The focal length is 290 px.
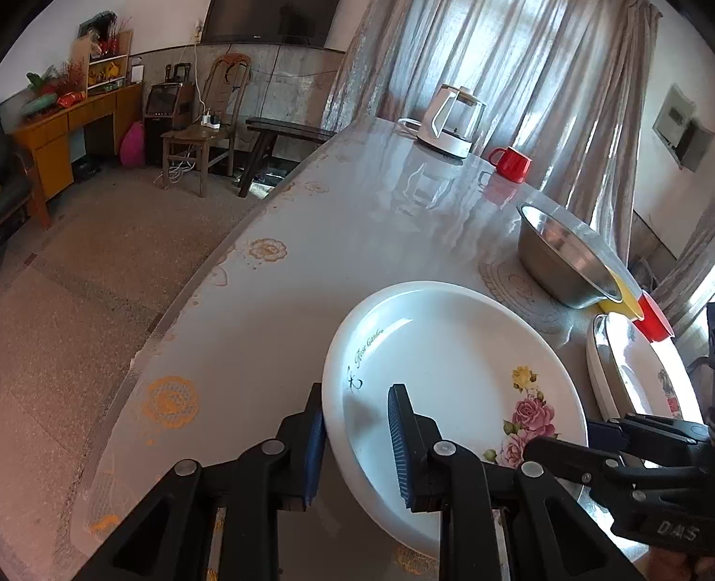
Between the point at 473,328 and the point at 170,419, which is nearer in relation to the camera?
the point at 170,419

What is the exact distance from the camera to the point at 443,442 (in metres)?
0.07

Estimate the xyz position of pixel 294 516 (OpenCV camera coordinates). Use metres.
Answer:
(-0.025, 0.087, 0.086)

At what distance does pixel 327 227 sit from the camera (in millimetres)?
233

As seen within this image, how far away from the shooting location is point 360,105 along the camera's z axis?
162.0cm

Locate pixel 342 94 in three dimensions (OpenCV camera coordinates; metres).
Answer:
(-0.095, -1.273, 1.569)

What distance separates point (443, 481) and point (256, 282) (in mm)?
146

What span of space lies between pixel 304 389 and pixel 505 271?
0.24m

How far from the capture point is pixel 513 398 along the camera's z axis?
140 mm

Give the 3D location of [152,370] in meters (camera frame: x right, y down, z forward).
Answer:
(-0.098, 0.036, 0.110)

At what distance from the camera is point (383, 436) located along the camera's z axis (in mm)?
115

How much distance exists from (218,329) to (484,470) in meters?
0.13

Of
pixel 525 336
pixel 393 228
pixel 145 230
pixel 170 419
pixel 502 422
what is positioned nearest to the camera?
pixel 170 419

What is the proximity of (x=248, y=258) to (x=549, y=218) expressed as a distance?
1.187 ft

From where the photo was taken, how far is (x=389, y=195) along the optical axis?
12.51 inches

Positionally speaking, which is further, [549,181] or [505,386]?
[549,181]

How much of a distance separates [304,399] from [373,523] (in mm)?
65

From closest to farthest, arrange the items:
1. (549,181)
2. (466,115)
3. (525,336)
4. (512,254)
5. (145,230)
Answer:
(525,336), (512,254), (466,115), (145,230), (549,181)

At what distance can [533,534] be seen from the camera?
0.04 metres

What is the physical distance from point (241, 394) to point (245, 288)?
0.220 ft

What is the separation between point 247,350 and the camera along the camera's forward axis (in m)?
0.14

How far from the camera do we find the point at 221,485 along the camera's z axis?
5.9 centimetres

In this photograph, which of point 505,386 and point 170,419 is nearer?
point 170,419
